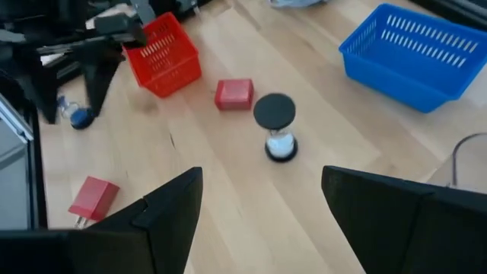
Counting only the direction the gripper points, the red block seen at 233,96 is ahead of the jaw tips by 28.9 cm.
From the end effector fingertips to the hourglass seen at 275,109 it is 17.2 cm.
